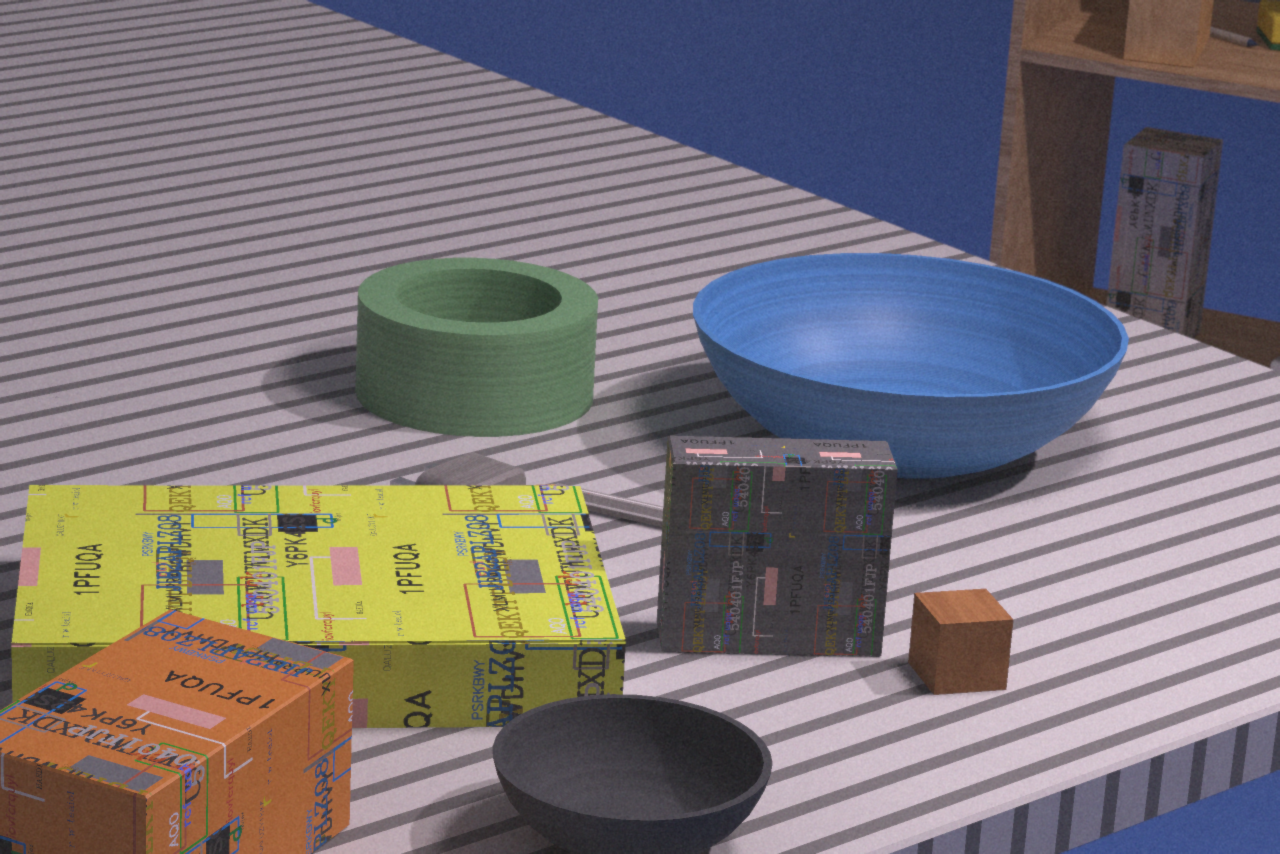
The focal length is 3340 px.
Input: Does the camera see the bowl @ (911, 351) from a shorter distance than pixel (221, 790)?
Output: Nope.
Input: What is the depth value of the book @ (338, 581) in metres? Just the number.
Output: 1.24
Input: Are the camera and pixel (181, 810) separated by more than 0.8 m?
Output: Yep.
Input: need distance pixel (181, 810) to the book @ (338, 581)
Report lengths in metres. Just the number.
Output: 0.22
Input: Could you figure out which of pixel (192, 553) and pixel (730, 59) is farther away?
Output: pixel (730, 59)
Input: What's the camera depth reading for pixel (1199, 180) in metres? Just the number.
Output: 3.12
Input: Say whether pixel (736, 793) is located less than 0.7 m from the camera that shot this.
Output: Nope.
